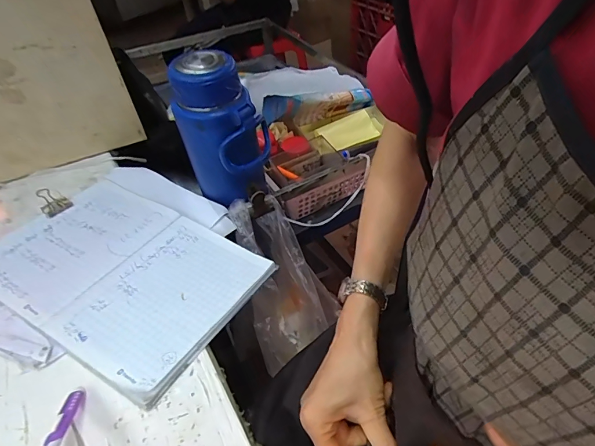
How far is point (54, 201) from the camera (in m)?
0.50
